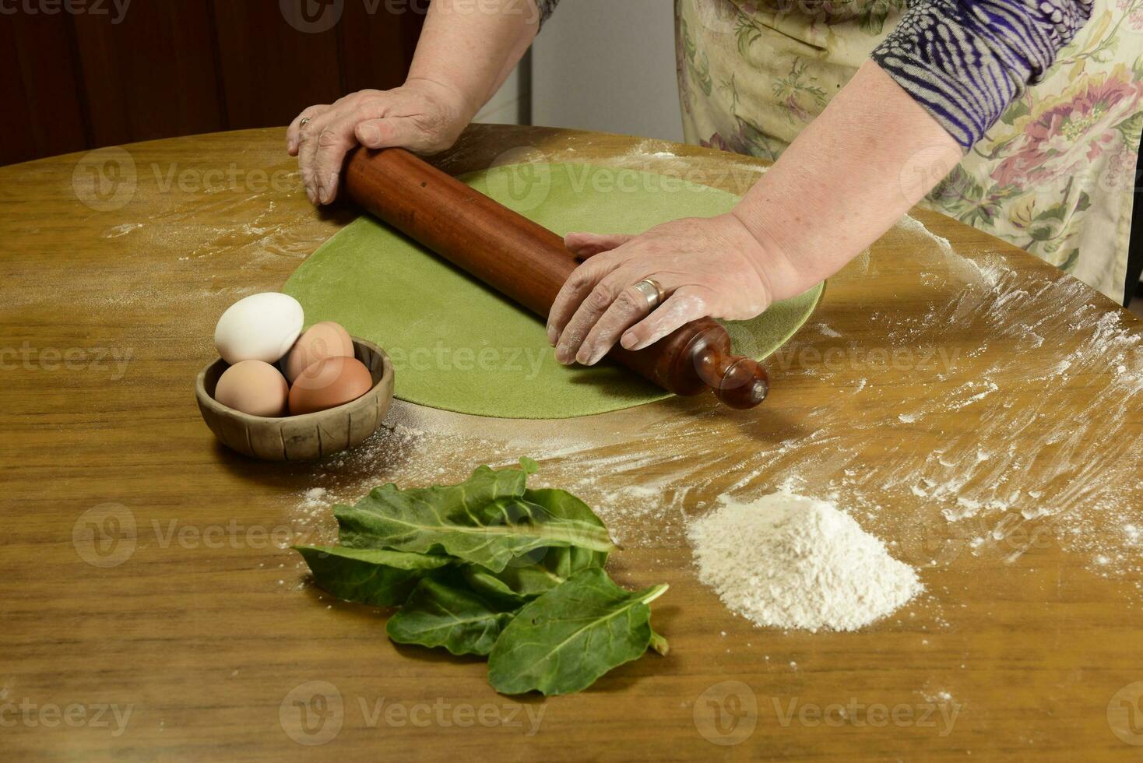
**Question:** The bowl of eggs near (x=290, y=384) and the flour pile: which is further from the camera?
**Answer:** The bowl of eggs

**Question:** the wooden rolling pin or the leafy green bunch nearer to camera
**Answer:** The leafy green bunch

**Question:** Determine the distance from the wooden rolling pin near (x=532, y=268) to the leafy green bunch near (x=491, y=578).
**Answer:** 41.3 cm

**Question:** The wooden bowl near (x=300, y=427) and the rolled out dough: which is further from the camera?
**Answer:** The rolled out dough

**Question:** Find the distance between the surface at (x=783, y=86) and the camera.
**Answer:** 153.3 cm

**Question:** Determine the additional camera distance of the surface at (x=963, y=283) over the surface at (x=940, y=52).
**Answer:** 19.3 cm

